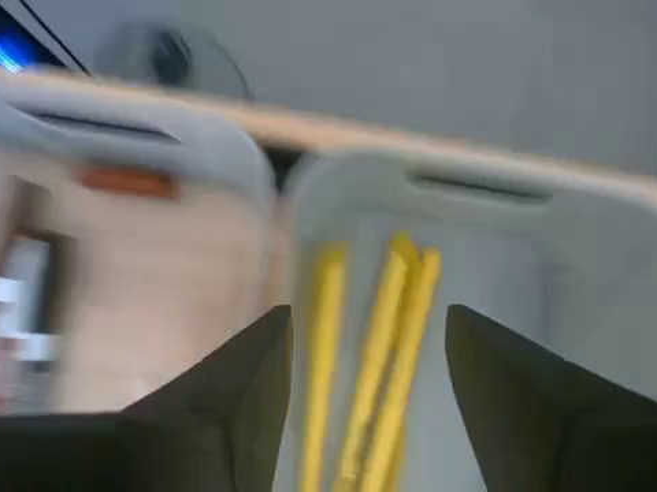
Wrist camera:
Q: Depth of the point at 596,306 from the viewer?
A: 18.0 centimeters
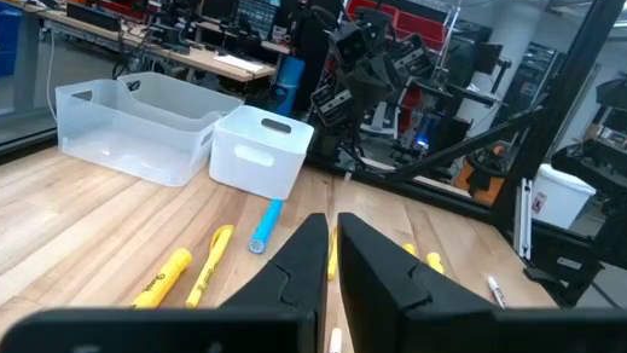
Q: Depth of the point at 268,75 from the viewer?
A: 236.2 centimeters
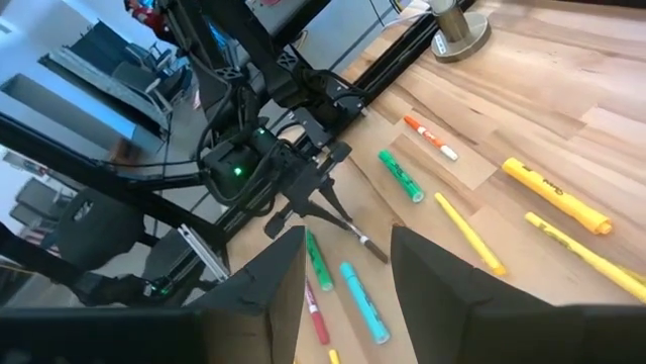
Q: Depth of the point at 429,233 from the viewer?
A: 42.3 centimeters
